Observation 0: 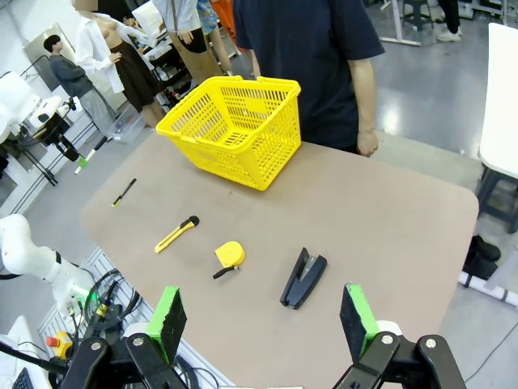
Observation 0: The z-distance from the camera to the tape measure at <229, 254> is 63.8 cm.
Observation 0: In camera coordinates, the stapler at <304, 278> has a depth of 53.6 cm.
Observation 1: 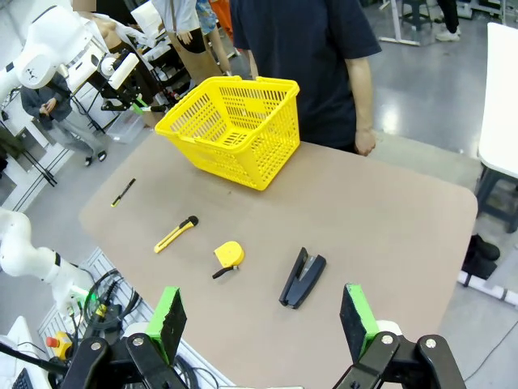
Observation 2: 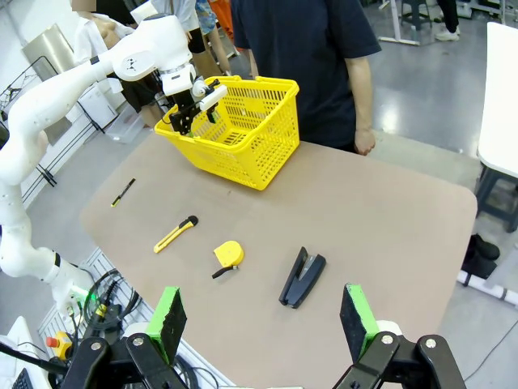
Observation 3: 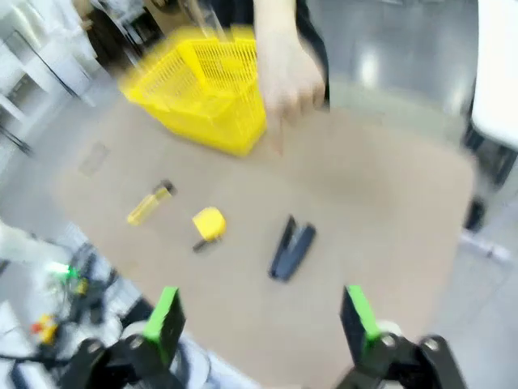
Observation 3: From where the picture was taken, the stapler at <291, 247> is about 51.3 cm away.
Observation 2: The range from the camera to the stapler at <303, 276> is 53.9 cm.
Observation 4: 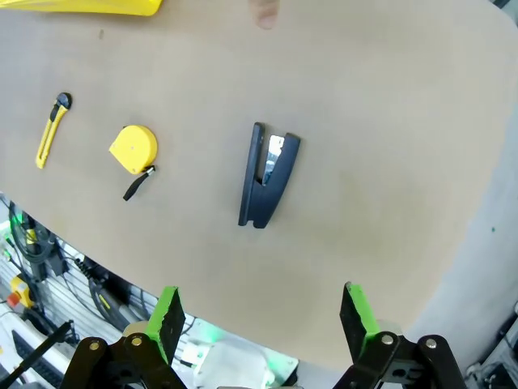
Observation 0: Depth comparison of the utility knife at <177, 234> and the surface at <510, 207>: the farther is the surface at <510, 207>.
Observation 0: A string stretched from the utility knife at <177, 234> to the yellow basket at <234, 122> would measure 41.5 cm.
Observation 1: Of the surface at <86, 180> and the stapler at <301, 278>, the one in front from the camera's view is the stapler at <301, 278>.
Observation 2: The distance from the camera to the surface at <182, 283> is 65.9 cm.
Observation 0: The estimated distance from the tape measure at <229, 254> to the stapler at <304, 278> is 18.4 cm.
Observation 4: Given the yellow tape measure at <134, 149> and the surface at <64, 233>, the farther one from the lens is the surface at <64, 233>.
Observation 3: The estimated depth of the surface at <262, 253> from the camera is 55.3 cm.
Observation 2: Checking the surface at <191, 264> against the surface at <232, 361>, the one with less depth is the surface at <232, 361>.
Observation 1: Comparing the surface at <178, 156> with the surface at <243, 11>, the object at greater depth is the surface at <178, 156>.
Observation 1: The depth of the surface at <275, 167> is 73.4 cm.
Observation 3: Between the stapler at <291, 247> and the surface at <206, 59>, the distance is 57.1 cm.
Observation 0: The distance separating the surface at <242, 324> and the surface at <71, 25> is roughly 465.6 cm.
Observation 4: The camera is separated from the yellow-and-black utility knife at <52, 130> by 39.0 cm.
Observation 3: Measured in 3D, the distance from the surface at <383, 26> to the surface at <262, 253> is 262.1 cm.
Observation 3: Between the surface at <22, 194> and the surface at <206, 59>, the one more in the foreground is the surface at <206, 59>.
